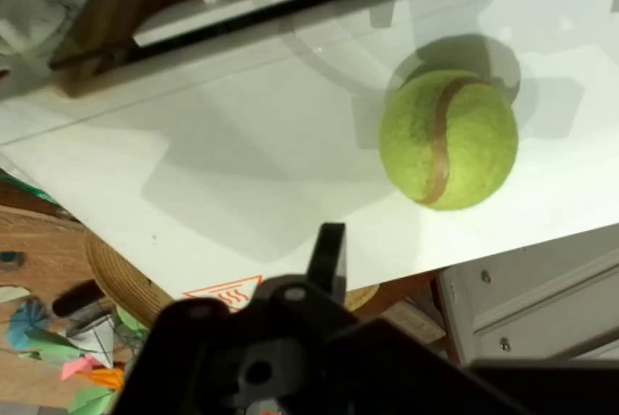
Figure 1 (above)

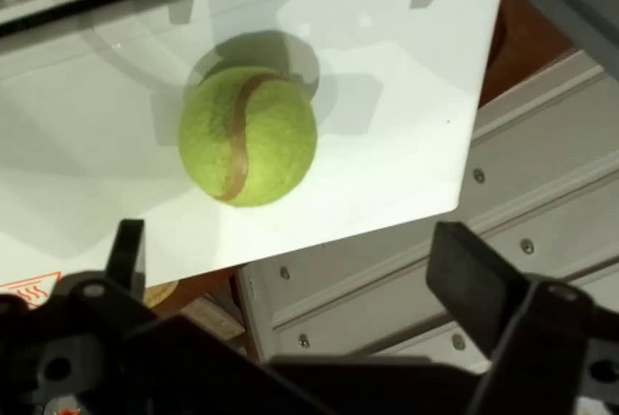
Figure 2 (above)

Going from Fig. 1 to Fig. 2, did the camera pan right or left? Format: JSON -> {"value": "right"}
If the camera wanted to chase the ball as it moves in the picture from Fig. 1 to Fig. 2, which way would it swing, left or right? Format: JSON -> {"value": "left"}
